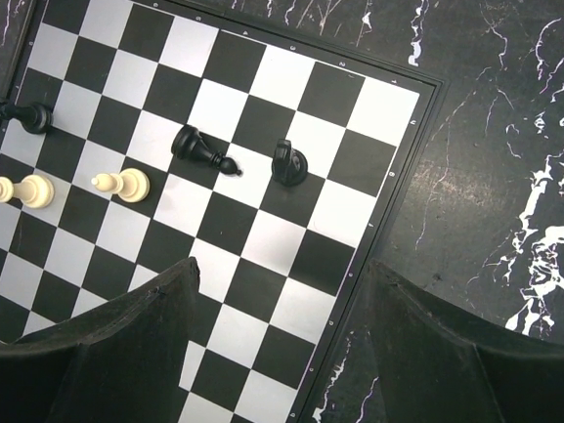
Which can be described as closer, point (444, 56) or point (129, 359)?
point (129, 359)

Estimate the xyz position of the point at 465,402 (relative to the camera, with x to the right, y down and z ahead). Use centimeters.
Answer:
(3.2, 3.3, 6.5)

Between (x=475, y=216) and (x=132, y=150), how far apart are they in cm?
24.6

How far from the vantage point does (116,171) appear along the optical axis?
0.283 meters

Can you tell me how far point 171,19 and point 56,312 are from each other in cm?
23.8

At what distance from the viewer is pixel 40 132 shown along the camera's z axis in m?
0.290

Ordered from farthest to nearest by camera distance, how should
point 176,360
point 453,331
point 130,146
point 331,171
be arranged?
point 130,146 → point 331,171 → point 176,360 → point 453,331

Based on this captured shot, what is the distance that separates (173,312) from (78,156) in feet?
0.733

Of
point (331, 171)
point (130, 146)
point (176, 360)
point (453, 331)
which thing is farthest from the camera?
point (130, 146)

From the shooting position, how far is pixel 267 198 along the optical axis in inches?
10.33

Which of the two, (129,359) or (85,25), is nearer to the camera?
(129,359)

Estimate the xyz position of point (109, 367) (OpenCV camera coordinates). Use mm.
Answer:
(-34, 31, 74)

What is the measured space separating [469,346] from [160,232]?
24.3 centimetres

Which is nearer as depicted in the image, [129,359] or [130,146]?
[129,359]

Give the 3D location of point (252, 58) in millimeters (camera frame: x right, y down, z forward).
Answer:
(-20, -105, 264)

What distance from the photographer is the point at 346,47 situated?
252mm

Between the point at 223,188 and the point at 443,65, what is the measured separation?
6.79 inches

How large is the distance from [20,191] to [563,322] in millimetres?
385

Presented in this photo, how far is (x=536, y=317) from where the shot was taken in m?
0.250

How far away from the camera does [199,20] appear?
0.891 ft

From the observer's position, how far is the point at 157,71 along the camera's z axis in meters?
0.277

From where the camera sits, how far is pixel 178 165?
274mm

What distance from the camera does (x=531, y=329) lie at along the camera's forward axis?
251 millimetres
